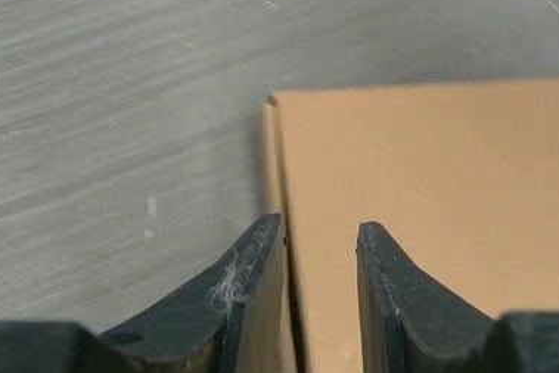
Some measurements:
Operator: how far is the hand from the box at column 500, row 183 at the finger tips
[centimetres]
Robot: 19.1 cm.
